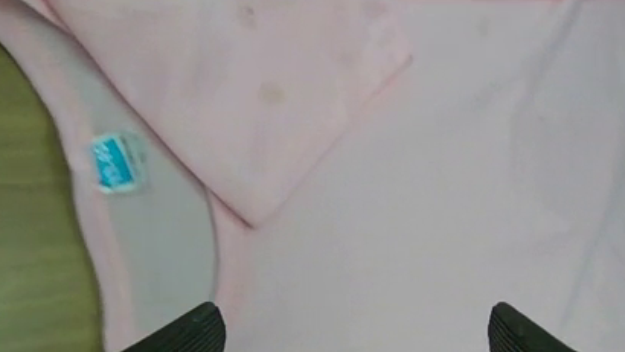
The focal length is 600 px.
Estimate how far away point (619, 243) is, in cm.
44.8
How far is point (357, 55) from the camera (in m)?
0.346
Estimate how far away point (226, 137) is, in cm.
29.5
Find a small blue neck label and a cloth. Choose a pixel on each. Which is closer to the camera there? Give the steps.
Small blue neck label: at (118, 153), depth ≈ 26.8 cm
Cloth: at (412, 112), depth ≈ 36.3 cm
Comparison: 26.8 < 36.3
Closer to the camera: small blue neck label
